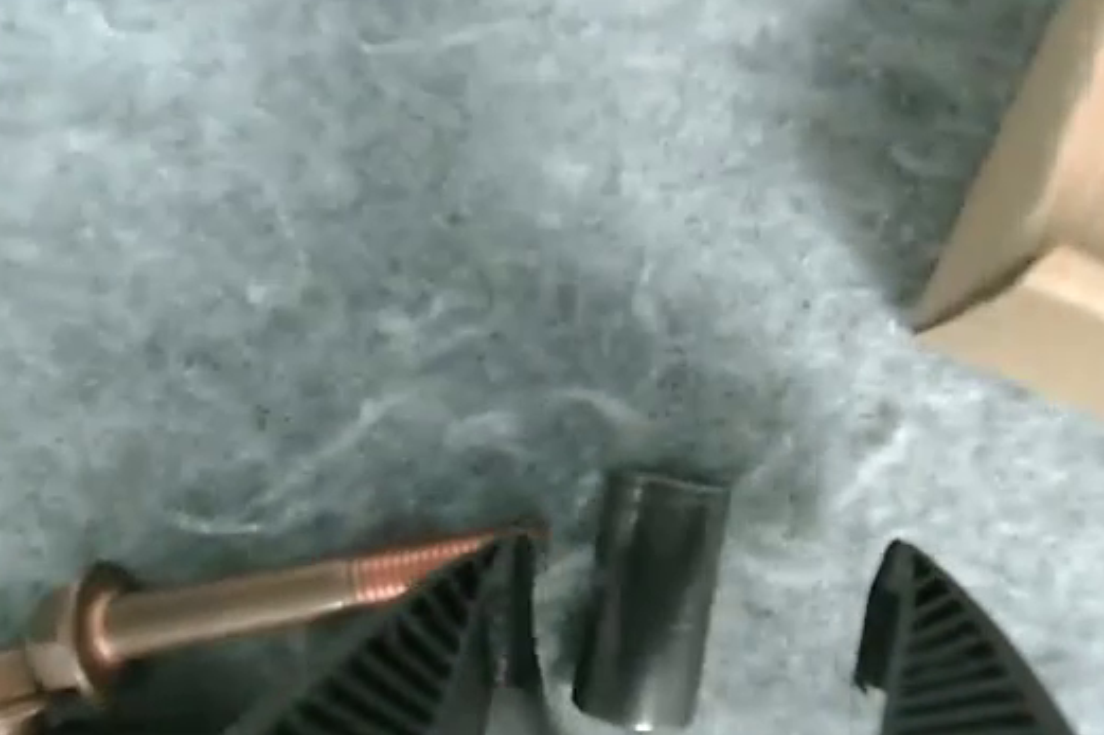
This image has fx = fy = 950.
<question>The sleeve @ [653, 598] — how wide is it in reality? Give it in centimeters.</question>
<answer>1.7</answer>
